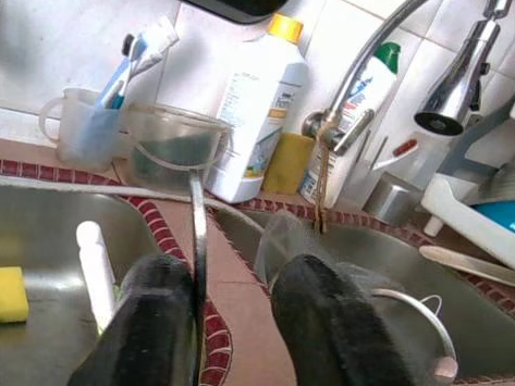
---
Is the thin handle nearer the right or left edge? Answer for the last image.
left

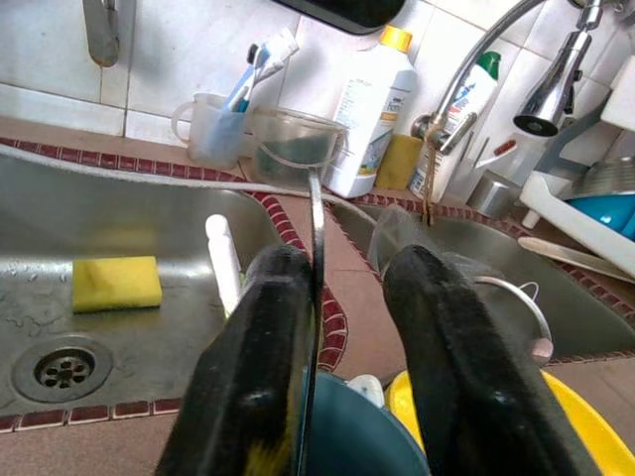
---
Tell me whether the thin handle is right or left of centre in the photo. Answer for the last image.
left

